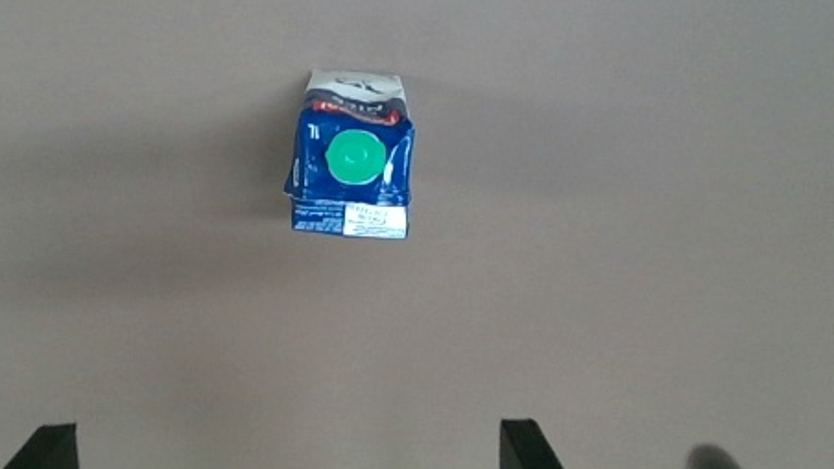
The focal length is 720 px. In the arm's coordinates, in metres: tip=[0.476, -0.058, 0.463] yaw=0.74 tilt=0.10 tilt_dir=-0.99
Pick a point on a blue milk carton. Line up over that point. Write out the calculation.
Blue milk carton: pixel (345, 187)
Where the gripper would land: (320, 178)
Error right in the picture ≈ 0.016 m
Error up in the picture ≈ -0.005 m
Picture right, in the arm's axes = (cos(yaw), sin(yaw)) = (cos(0.74), sin(0.74)) = (0.738, 0.674)
Picture up, in the arm's axes = (-sin(yaw), cos(yaw)) = (-0.674, 0.738)
Move = error right × picture right + error up × picture up = 0.016 × (0.738, 0.674) + (-0.005) × (-0.674, 0.738) = (0.015, 0.007) m
Target = tip + move = (0.476, -0.058) + (0.015, 0.007) = (0.491, -0.051) m
Length of the move = √(0.015² + 0.007²) = 0.017 m
Already lined up (within 0.02 m)? 0.017 < 0.02, so yes
